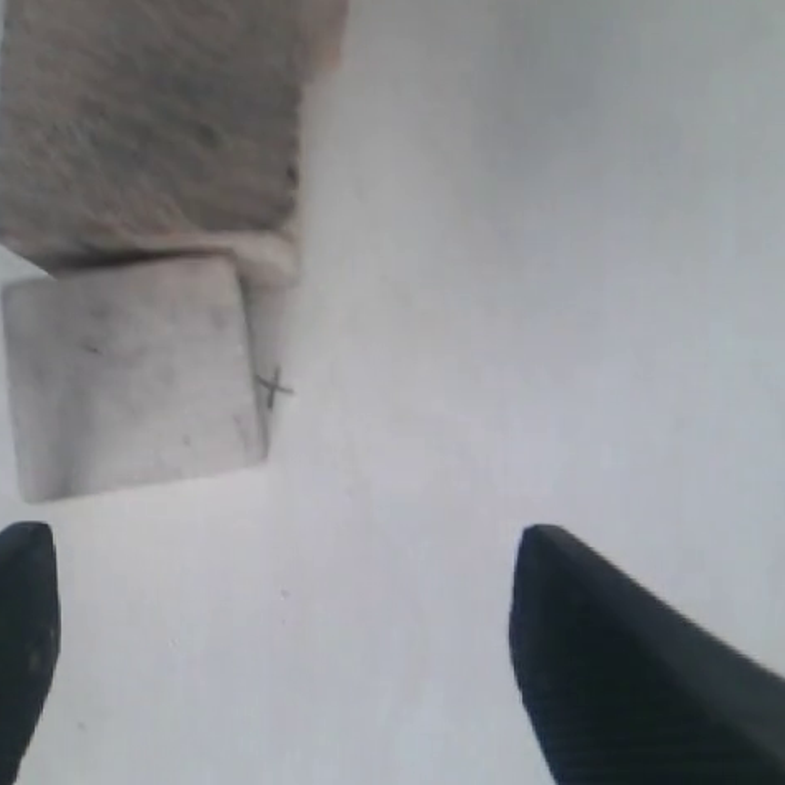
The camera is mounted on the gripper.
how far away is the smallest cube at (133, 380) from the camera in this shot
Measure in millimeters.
135

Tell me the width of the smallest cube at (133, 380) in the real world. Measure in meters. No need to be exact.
0.04

